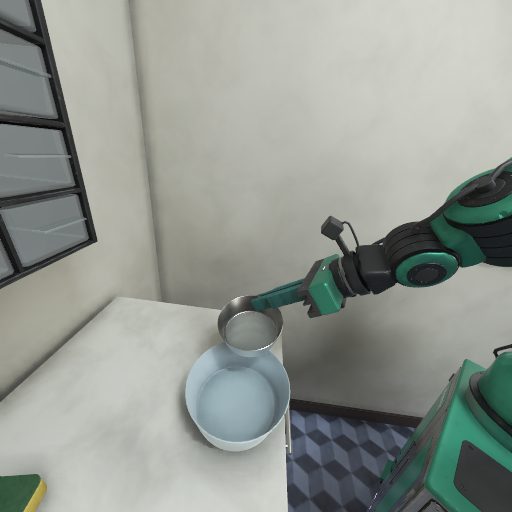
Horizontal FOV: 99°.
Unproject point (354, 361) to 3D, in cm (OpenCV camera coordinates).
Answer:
(45.0, 48.2, 98.4)

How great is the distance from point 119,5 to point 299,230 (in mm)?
726

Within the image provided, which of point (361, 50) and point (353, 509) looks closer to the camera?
point (361, 50)

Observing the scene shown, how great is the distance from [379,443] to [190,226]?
1.356 meters

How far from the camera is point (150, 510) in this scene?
0.859ft

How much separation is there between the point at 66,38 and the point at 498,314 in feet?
4.840

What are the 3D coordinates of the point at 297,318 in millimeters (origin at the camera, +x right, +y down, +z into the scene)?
(174, 263, 906)

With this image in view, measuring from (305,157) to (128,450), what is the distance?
74.4 cm

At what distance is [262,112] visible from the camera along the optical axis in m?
0.607

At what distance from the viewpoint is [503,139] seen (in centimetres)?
58.8

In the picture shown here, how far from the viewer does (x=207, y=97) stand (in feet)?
1.976

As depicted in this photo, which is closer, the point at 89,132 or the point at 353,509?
the point at 89,132

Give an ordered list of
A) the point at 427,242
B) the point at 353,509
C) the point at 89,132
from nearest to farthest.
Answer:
the point at 427,242, the point at 89,132, the point at 353,509

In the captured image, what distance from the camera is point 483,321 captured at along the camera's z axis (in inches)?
33.01

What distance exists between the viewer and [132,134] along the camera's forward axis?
1.990ft

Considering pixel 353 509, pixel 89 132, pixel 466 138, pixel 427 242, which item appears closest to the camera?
pixel 427 242

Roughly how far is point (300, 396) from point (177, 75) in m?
1.406

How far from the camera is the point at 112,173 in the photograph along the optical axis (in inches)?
21.63

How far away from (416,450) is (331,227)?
639 millimetres

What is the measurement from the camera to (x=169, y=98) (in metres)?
0.610

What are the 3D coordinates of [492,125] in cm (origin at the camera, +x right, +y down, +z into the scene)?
(63.3, -34.9, 57.7)

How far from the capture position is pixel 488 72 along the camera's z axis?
533 mm

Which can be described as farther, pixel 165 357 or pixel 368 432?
pixel 368 432
